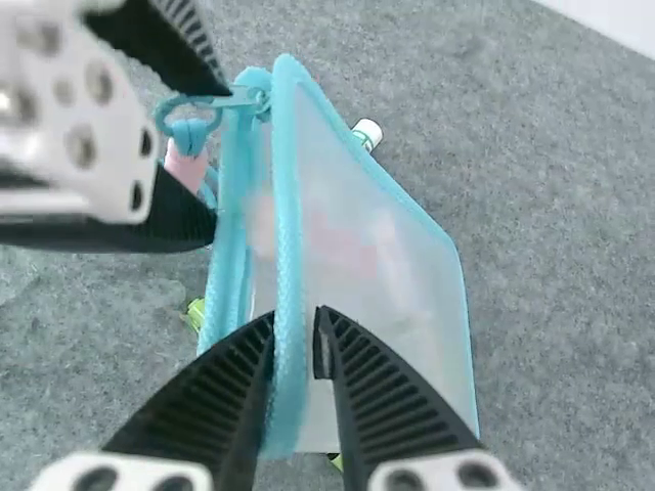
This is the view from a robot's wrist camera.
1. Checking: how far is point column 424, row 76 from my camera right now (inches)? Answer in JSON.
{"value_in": 13.9}
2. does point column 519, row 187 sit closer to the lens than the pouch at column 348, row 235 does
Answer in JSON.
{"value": false}
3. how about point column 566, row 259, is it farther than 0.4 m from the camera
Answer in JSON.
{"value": false}
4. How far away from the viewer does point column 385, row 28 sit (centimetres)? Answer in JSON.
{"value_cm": 35.9}
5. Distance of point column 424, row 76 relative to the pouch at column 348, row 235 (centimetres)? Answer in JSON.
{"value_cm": 20.1}
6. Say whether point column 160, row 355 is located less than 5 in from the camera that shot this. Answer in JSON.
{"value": false}
